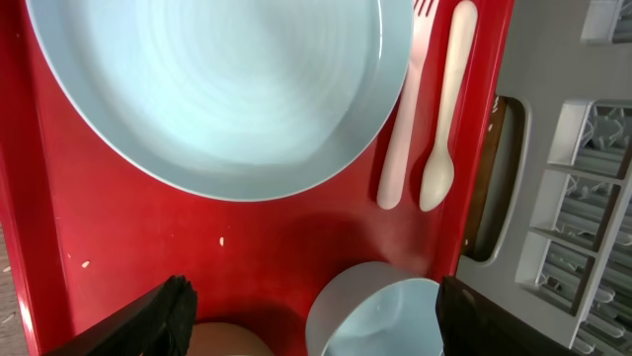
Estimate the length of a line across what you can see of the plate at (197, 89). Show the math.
Actual span: about 17.1 cm
Opposite edges: (71, 100), (395, 100)
Span in pixels = 395 - 71 = 324 px
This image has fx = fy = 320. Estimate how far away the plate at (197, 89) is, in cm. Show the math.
Distance = focal length * actual span / span in pixels = 320 * 17.1 / 324 = 16.9 cm
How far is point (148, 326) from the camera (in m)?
0.07
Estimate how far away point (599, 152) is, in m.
0.22
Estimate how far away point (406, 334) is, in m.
0.28
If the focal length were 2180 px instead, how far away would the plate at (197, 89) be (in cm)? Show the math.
Distance = focal length * actual span / span in pixels = 2180 * 17.1 / 324 = 115.1 cm
